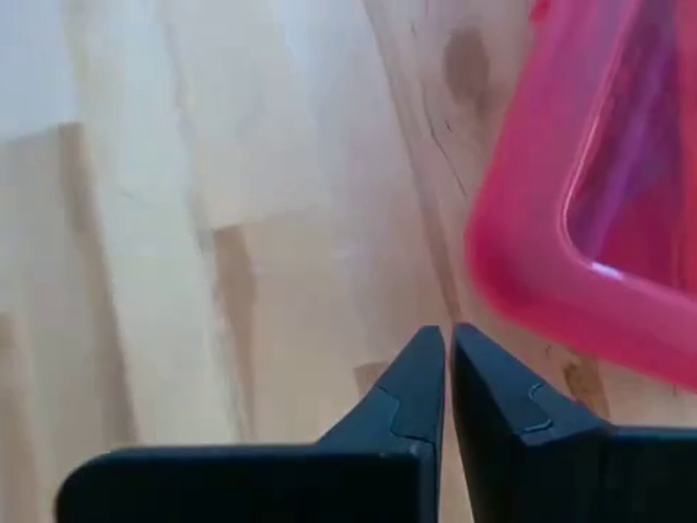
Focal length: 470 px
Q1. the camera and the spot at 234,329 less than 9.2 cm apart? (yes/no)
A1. no

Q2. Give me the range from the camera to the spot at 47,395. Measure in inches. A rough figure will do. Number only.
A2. 8

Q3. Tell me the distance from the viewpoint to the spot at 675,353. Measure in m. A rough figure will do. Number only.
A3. 0.10

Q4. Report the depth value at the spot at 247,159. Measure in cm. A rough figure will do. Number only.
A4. 19

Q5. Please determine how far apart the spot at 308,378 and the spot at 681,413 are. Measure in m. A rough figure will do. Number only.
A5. 0.13

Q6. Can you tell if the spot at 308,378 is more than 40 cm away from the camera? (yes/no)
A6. no

